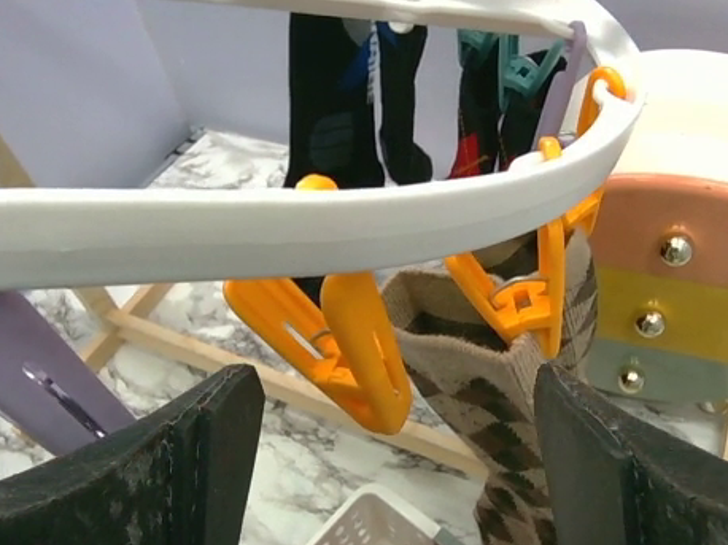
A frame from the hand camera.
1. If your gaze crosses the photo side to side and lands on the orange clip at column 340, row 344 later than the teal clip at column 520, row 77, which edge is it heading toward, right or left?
Left.
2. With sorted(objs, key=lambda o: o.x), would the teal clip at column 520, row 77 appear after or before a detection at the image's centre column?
After.
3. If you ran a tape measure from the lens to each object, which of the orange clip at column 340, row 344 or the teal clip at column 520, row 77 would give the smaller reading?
The orange clip.
